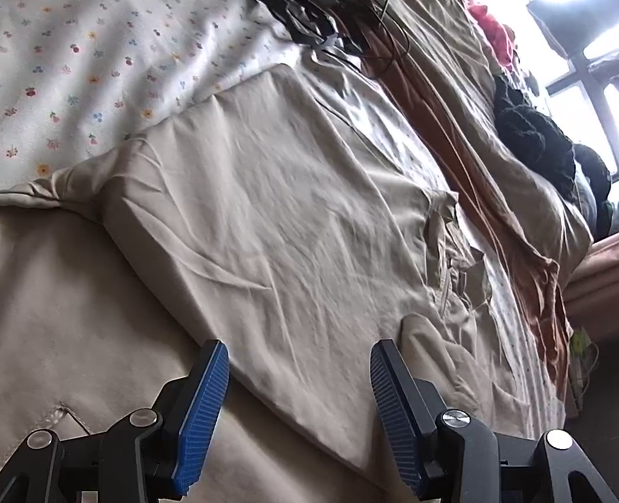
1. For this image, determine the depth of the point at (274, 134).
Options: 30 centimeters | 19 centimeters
30 centimeters
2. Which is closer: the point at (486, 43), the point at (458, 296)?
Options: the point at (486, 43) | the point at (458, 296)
the point at (458, 296)
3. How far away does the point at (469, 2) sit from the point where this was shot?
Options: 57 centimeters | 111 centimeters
111 centimeters
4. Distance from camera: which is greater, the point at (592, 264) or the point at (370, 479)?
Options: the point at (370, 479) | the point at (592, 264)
the point at (592, 264)
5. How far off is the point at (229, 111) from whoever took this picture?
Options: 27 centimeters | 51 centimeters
27 centimeters
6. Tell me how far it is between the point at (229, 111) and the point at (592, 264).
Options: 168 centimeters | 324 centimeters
168 centimeters
